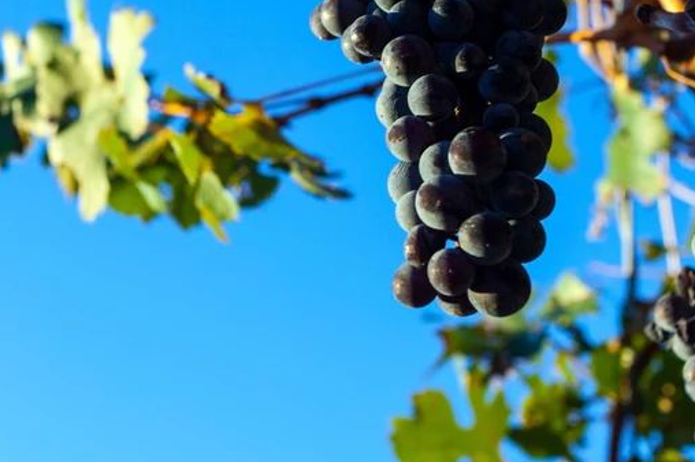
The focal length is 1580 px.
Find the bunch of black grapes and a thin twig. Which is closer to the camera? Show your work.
Bunch of black grapes: pixel (454, 71), depth ≈ 44.7 cm
Thin twig: pixel (307, 86), depth ≈ 67.8 cm
Depths: 44.7 < 67.8
Closer: bunch of black grapes
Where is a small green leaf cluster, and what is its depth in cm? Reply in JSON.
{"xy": [123, 126], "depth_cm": 72.4}
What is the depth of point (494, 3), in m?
0.451
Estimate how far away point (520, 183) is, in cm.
43.1
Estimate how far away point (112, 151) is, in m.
0.724
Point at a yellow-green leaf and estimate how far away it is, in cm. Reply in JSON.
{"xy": [130, 67], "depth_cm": 73.3}
